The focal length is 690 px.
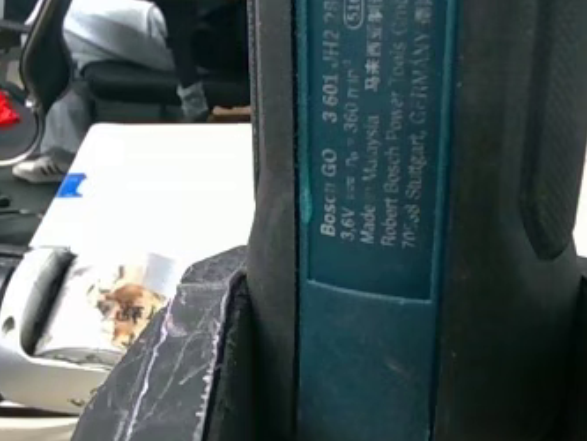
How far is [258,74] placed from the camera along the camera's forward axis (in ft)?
0.22

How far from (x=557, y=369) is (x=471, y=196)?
0.03m

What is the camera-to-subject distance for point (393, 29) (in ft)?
0.20

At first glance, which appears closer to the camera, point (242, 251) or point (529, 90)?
point (529, 90)

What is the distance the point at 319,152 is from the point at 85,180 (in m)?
0.55

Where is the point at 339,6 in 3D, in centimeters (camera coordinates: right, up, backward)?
(0.4, 1.9, -6.0)

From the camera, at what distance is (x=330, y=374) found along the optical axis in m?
0.07

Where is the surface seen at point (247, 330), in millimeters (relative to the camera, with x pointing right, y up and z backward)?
(-5, -12, -77)

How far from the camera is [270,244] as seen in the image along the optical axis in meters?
0.07

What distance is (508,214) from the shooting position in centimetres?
6.4

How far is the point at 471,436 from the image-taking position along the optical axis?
0.237 ft

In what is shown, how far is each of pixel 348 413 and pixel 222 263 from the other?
0.02 metres

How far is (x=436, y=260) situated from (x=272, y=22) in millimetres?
27

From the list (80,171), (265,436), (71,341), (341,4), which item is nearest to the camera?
(341,4)

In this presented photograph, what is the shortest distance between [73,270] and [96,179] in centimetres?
34.3

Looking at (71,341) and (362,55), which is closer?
(362,55)

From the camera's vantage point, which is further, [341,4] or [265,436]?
[265,436]

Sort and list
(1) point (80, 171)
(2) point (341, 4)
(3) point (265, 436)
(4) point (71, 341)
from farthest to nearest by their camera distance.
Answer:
(1) point (80, 171), (4) point (71, 341), (3) point (265, 436), (2) point (341, 4)

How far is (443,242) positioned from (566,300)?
0.02 metres

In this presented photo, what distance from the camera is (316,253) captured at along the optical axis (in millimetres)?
68

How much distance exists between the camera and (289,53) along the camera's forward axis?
6.3cm

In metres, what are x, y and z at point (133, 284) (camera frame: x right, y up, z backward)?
(-0.056, -0.022, -0.251)

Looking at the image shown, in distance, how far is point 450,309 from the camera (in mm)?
66
